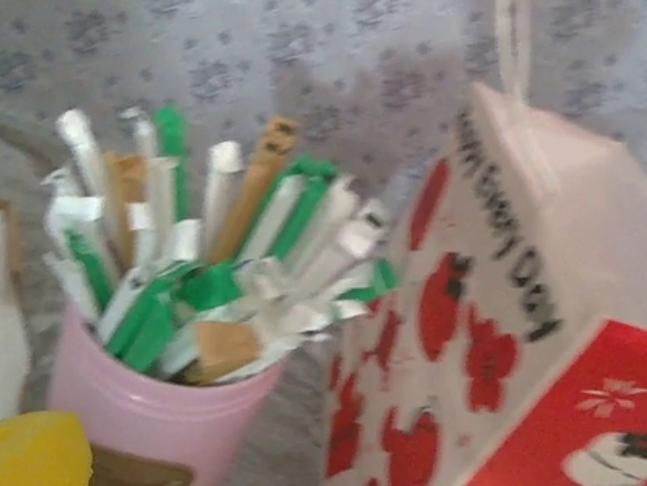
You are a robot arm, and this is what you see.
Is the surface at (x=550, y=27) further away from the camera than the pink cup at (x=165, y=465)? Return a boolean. True
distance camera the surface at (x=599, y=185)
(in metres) Roughly 0.305 m
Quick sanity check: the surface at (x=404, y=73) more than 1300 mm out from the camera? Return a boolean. False
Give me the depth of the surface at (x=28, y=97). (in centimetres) Roughly 61.5 cm
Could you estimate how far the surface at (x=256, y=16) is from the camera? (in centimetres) Roughly 55.9 cm
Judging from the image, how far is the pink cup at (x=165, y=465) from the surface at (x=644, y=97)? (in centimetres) Roughly 55.7 cm
